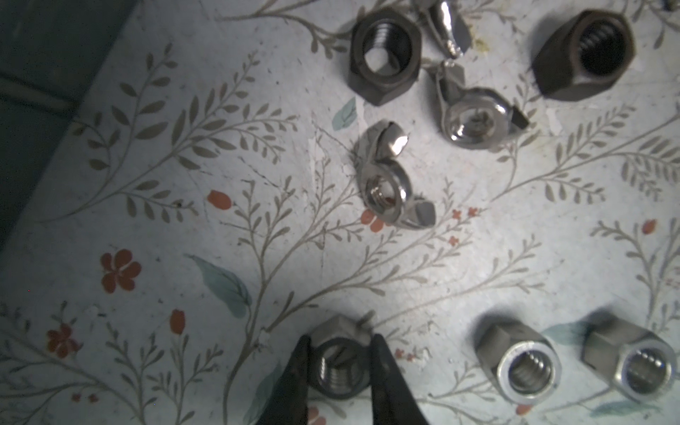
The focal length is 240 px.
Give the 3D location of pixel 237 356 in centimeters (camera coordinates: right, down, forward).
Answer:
(-4.1, 5.4, 9.6)

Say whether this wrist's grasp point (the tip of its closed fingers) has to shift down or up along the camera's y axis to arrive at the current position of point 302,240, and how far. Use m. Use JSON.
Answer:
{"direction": "up", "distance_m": 0.040}

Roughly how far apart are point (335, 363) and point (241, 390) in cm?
4.0

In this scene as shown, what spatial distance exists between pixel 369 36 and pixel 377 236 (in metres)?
0.065

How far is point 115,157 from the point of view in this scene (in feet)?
0.293

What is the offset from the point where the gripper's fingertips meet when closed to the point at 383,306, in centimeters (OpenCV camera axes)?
(1.8, -1.5, 0.0)

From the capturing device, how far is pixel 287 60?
88mm

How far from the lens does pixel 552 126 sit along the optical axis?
93 mm

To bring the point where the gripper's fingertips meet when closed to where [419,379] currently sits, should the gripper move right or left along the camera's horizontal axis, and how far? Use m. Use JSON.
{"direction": "right", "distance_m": 0.033}

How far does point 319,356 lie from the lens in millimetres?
88

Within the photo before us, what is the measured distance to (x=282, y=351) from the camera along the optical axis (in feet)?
0.315

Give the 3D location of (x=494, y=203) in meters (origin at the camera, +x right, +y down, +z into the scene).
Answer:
(0.061, -0.003, 0.094)

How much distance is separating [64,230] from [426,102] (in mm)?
145

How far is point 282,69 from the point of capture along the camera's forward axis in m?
0.089

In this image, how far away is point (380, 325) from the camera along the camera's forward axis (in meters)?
0.096

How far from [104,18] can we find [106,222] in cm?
6.9

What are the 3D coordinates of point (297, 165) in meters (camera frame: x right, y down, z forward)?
(-0.016, -0.017, 0.091)

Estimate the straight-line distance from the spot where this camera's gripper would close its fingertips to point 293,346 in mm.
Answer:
19

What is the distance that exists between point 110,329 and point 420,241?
12.6cm

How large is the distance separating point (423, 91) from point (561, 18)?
0.191 ft

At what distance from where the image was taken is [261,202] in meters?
0.092

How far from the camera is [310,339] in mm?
91
